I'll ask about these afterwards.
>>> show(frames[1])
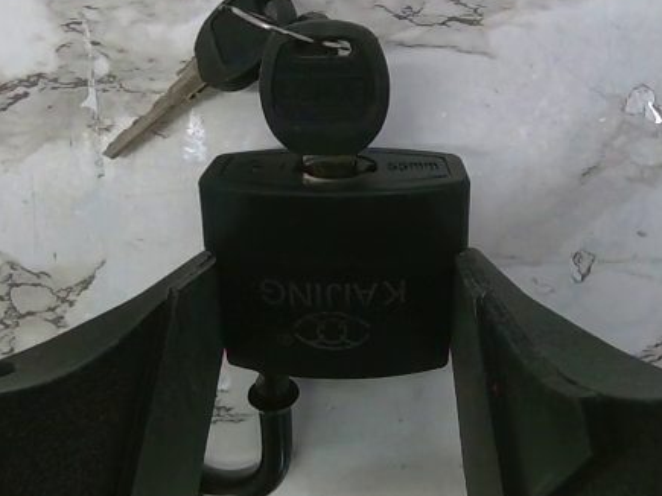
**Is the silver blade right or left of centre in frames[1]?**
left

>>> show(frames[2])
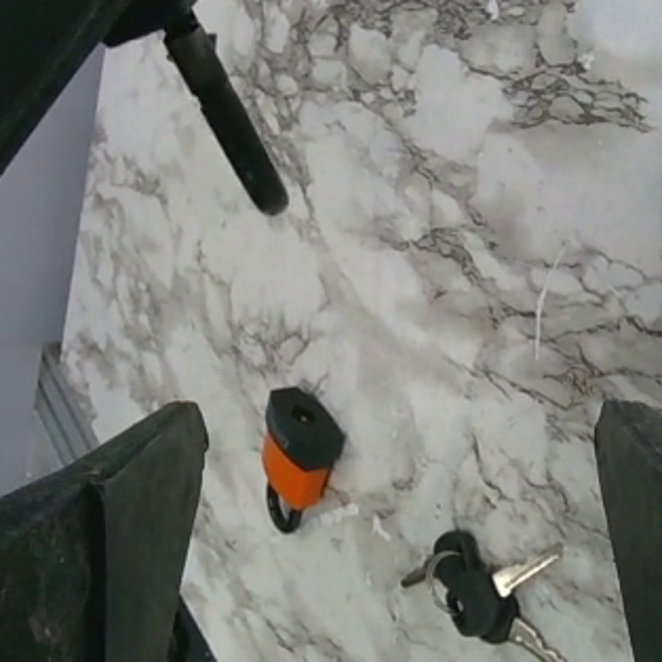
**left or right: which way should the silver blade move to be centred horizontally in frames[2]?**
left

